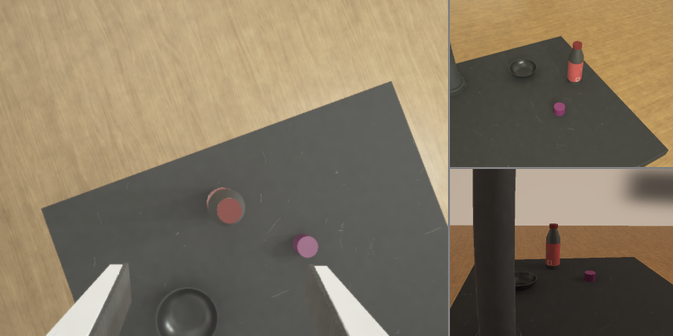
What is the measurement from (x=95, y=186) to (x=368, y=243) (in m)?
1.015

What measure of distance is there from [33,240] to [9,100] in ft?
1.811

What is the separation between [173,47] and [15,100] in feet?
2.127

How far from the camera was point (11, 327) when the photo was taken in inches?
46.05

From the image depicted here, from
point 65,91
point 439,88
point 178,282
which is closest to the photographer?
point 178,282

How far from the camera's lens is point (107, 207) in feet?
1.699

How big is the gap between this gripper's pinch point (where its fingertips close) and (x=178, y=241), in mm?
420

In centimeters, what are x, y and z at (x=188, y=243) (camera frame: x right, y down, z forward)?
(-6.0, 12.8, 52.4)

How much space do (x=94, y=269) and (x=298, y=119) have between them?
430mm

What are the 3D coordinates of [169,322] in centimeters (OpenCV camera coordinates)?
(-9.0, 25.4, 50.9)

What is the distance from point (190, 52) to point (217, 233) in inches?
37.36

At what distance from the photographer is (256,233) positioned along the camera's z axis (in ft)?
1.748

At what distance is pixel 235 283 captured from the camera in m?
0.526

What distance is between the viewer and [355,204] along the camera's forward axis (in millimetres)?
547

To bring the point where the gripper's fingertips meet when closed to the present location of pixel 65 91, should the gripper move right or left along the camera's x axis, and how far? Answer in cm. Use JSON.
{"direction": "left", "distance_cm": 62.5}

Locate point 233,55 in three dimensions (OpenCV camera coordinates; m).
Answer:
(0.038, -0.463, 1.275)

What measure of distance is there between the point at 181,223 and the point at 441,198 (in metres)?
1.262

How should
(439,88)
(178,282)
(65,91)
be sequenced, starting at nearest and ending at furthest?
1. (178,282)
2. (65,91)
3. (439,88)

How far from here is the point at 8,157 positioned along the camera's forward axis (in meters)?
1.197

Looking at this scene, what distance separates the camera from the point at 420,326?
545 millimetres

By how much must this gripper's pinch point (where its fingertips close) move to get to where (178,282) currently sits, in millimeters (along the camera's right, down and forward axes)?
(-74, 148, 402)

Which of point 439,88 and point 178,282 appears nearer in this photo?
point 178,282

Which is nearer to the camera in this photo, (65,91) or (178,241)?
(178,241)

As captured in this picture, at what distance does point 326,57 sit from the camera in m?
1.302

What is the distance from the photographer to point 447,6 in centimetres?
135.0

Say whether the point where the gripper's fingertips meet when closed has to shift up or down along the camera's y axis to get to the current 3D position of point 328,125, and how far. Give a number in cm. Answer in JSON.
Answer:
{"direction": "up", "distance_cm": 11.9}
